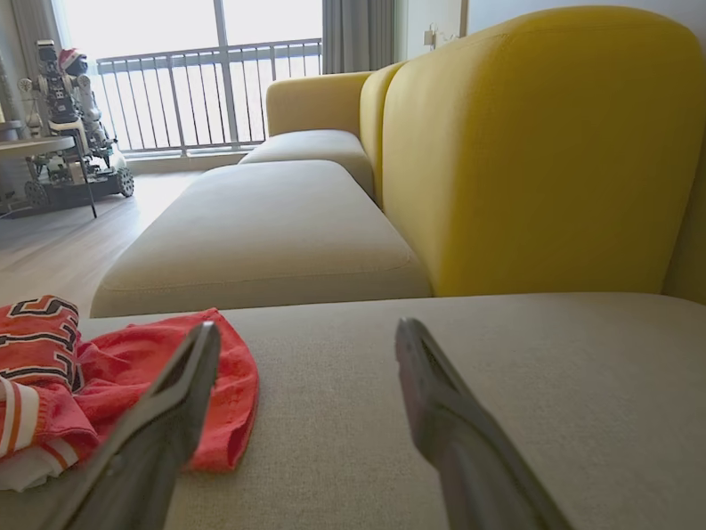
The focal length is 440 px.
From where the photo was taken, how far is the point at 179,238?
815 mm

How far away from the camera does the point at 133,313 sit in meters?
0.674

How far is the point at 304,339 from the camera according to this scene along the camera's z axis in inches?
16.54

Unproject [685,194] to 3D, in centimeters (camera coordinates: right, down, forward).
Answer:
(44.1, -9.3, 63.8)

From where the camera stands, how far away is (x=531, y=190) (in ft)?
2.120

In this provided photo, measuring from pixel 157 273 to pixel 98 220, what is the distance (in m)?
2.087

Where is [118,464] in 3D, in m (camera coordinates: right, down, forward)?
(-0.040, 0.034, 0.068)

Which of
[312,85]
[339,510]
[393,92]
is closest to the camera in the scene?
[339,510]

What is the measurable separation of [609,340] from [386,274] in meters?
0.373

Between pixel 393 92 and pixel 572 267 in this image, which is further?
pixel 393 92

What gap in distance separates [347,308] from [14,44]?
428.8cm

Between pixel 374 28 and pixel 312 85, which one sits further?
pixel 374 28

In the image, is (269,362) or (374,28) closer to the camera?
(269,362)

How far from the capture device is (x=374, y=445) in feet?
0.948

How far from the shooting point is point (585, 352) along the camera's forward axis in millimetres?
407

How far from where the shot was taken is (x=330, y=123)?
288.0 cm

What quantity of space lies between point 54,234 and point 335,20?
2.603 m

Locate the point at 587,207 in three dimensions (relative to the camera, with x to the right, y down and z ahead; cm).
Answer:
(31.8, -7.7, 64.7)

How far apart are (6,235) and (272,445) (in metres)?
2.660

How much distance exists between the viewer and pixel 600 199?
64.2cm

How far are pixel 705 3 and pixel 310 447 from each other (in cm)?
75.8

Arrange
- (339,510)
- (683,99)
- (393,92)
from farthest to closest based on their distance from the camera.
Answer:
1. (393,92)
2. (683,99)
3. (339,510)

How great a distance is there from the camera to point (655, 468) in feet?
0.917
